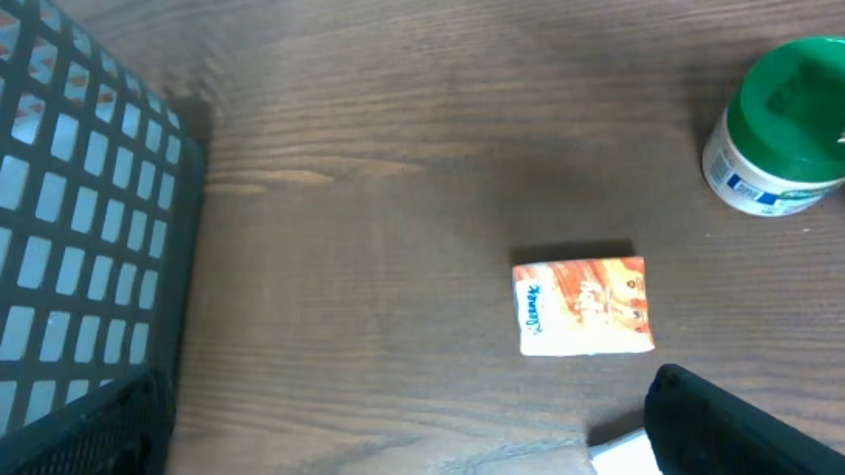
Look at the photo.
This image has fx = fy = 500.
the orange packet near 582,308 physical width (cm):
7.0
